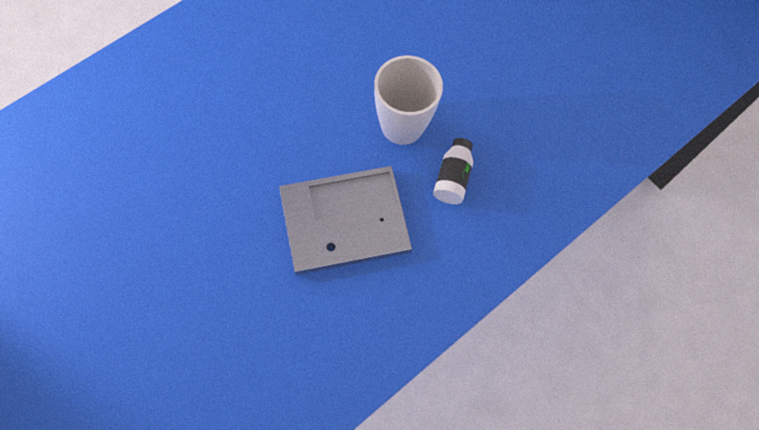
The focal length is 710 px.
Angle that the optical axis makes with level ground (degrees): 69
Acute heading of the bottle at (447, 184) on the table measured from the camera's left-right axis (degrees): 73
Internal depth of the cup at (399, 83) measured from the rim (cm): 11
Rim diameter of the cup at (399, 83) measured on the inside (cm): 8
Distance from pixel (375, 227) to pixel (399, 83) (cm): 21
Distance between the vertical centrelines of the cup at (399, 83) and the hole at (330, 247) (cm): 23
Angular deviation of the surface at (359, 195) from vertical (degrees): 90
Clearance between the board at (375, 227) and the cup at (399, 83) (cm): 4
